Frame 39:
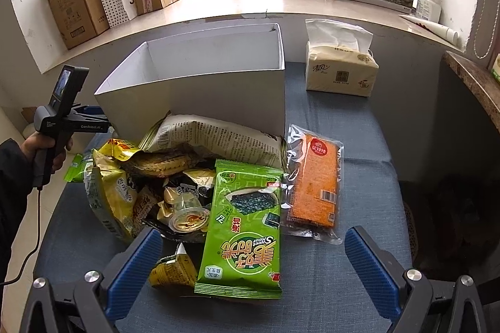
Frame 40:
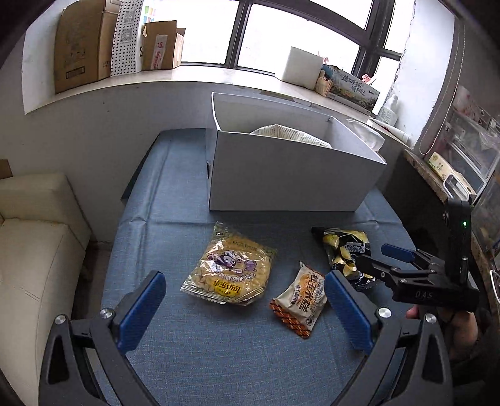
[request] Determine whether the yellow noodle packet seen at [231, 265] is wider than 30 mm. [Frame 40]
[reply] Yes.
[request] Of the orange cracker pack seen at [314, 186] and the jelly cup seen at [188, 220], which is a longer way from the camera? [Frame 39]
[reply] The orange cracker pack.
